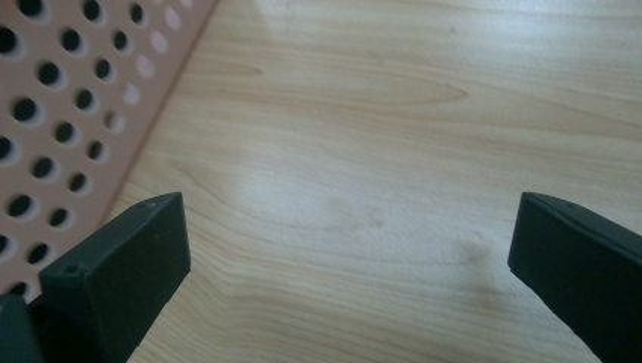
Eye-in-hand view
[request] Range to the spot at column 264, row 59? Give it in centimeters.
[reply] 16.9
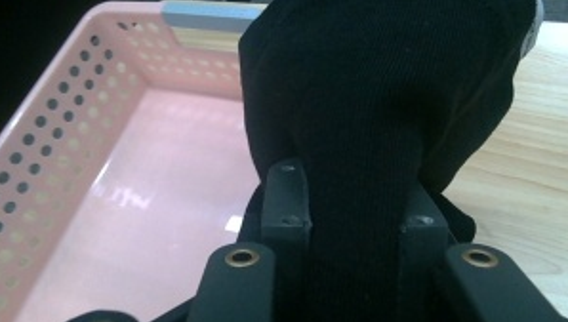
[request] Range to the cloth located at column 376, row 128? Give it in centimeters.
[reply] 7.9
